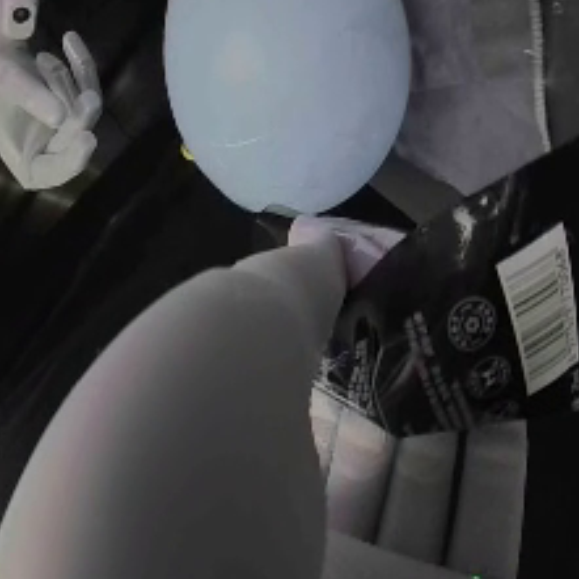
distance camera the spot at (294,72)
Answer in cm. A rough figure will do.
Somewhere near 18 cm.
distance camera the spot at (294,1)
Answer in cm. A rough figure will do.
Somewhere near 17 cm.
distance camera the spot at (205,87)
Answer in cm. A rough figure will do.
Somewhere near 20 cm.
distance camera the spot at (58,360)
Answer in cm. A rough figure will do.
Somewhere near 119 cm.
